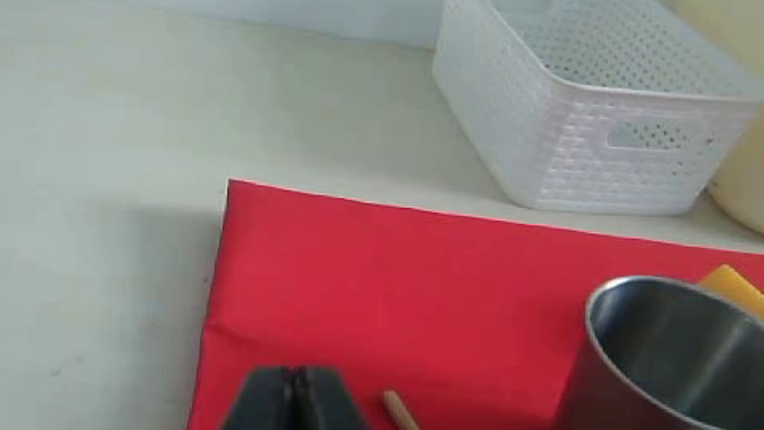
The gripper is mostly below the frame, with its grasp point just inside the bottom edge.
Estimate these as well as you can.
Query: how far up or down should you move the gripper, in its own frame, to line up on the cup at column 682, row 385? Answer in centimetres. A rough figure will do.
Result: down: 10
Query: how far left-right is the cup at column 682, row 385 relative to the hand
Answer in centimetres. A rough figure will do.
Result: right: 16
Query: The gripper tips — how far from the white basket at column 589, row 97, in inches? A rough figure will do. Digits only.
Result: 15
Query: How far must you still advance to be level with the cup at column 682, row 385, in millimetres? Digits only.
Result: 175
